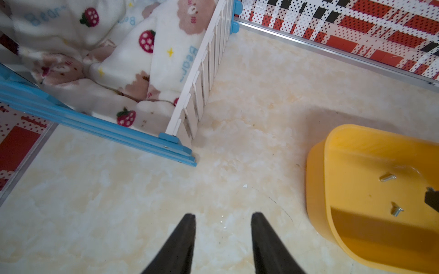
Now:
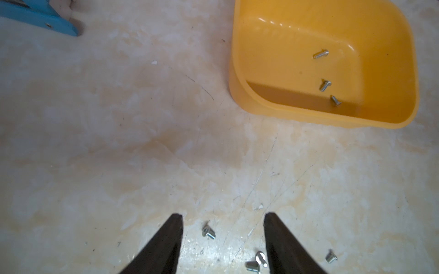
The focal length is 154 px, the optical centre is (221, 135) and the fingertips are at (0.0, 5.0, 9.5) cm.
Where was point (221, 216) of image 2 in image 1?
out of view
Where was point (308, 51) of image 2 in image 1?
[374, 174]
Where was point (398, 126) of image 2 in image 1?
out of view
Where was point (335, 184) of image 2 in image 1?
out of view
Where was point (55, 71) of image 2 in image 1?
[178, 194]
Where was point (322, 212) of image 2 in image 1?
out of view
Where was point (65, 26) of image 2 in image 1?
[190, 161]
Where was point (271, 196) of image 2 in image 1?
out of view
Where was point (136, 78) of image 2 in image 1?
[231, 199]
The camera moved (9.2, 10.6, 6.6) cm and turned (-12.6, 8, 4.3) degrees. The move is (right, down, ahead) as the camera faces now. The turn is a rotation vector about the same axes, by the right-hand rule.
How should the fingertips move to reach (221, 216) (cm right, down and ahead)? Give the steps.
Same point in image 1: out of view, so can't triangulate
Depth by eye ≈ 19.1 cm
Right of the camera ≈ 0.0 cm
Down from the camera ≈ 9.5 cm
From the fingertips = (right, down, depth) - fingertips = (0.0, 9.5, 19.1) - (0.0, 5.0, 9.5) = (0.0, 4.5, 9.6) cm
Between the fingers? no
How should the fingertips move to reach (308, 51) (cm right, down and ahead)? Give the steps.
Same point in image 1: (374, 174)
Lens distortion: small, but non-square pixels can throw off triangulation
Depth by eye ≈ 24.3 cm
Right of the camera ≈ 13.7 cm
Down from the camera ≈ -12.4 cm
From the fingertips = (right, down, depth) - fingertips = (13.7, -12.4, 24.3) - (0.0, 5.0, 9.5) = (13.7, -17.4, 14.8) cm
Between the fingers? no
